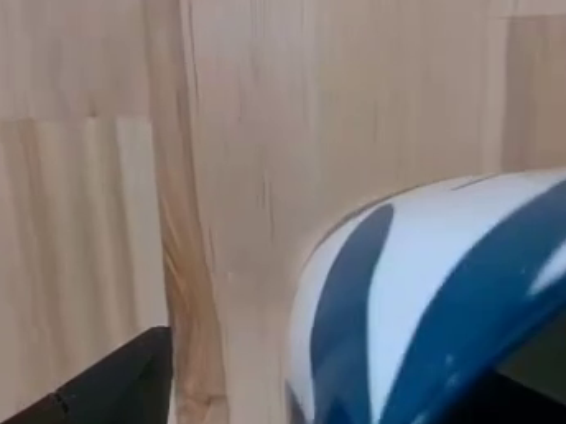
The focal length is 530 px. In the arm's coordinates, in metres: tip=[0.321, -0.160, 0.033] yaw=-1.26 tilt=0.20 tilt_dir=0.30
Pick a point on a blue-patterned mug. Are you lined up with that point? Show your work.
Blue-patterned mug: pixel (504, 322)
Spot straight below the gripper: (288, 352)
Error right in the picture ~ 0.013 m
Error up in the picture ~ 0.023 m
Picture right, in the arm's axes = (cos(yaw), sin(yaw)) = (cos(-1.26), sin(-1.26)) = (0.306, -0.952)
Picture up, in the arm's axes = (-sin(yaw), cos(yaw)) = (0.952, 0.306)
Move = error right * picture right + error up * picture up = 0.013 * (0.306, -0.952) + 0.023 * (0.952, 0.306) = (0.026, -0.005) m
Target = tip + move = (0.321, -0.160) + (0.026, -0.005) = (0.347, -0.165) m
Distance to move = sqrt(0.026**2 + (-0.005)**2) = 0.026 m
Lined up (within 0.02 m)? 0.026 >= 0.02, so no
